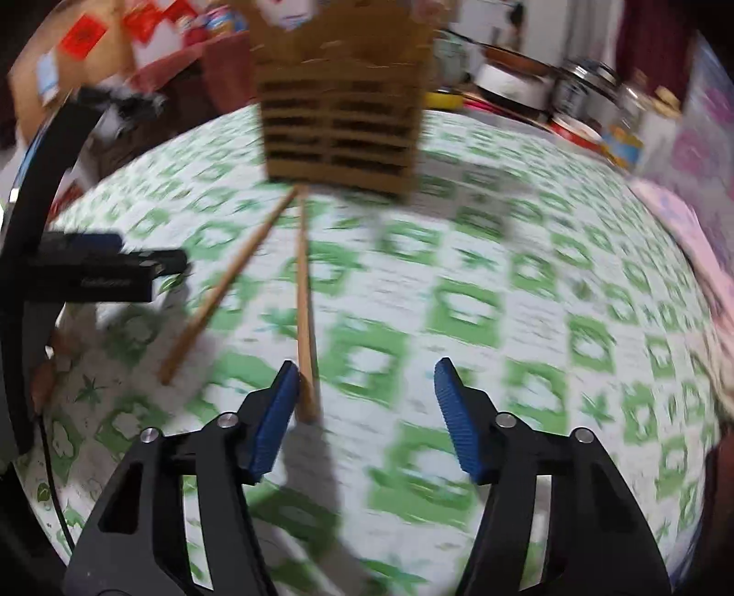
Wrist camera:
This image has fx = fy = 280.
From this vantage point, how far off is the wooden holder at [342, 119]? 19.2 centimeters
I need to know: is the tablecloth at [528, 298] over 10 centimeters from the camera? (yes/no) yes
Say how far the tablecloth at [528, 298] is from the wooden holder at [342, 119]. 19.0 centimeters
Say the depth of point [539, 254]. 19.5 centimeters
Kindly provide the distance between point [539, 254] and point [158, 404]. 27.6 centimeters
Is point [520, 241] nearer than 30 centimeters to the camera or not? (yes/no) yes
